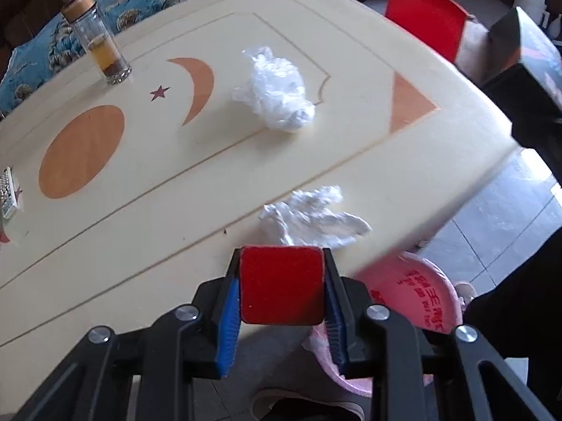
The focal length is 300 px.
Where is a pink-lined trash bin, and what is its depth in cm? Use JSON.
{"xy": [405, 281], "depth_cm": 52.8}
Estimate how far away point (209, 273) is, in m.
0.30
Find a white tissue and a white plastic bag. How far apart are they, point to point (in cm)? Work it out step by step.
White tissue: pixel (303, 218), depth ~ 28.8 cm
White plastic bag: pixel (274, 93), depth ~ 36.1 cm
Difference across the image ~ 15.2 cm
Depth difference = 36.1 - 28.8 = 7.3 cm
Distance = sqrt(difference across the image**2 + depth difference**2) = sqrt(15.2**2 + 7.3**2) = 16.9 cm
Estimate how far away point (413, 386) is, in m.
0.05
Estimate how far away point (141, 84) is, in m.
0.49
